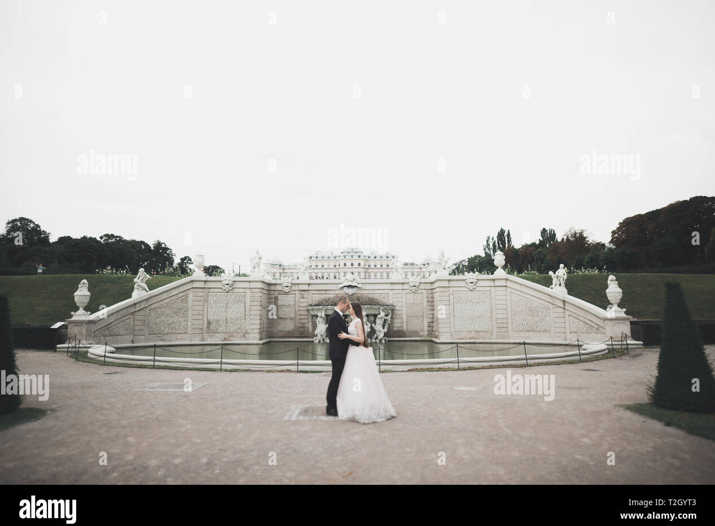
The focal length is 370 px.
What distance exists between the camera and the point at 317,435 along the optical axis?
634 cm

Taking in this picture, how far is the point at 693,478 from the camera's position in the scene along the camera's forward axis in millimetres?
4531

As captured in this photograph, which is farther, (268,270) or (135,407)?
(268,270)

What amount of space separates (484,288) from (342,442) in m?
21.0

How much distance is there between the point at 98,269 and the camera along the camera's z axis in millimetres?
59227

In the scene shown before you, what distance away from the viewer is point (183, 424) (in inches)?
274

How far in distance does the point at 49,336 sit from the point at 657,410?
25.4 metres

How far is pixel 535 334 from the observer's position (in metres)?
23.3

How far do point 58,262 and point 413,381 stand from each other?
2556 inches

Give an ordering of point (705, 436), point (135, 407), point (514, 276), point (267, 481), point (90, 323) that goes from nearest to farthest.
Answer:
1. point (267, 481)
2. point (705, 436)
3. point (135, 407)
4. point (90, 323)
5. point (514, 276)

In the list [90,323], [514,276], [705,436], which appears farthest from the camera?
[514,276]

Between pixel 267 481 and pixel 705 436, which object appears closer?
pixel 267 481

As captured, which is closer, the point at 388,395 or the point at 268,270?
the point at 388,395

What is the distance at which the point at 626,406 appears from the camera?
25.8 feet

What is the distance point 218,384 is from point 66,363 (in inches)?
330

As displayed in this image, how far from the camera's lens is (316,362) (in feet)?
46.5

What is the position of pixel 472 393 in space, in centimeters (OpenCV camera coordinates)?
(307, 350, 979)

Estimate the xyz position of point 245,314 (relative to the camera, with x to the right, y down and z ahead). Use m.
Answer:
(-7.79, 3.57, 25.47)

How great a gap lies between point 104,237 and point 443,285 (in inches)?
3175

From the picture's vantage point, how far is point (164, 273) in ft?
247

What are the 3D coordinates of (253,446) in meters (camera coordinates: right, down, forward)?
(-1.64, 2.91, 5.79)

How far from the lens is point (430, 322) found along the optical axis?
27.1 metres

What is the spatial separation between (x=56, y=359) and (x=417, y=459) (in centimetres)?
1753
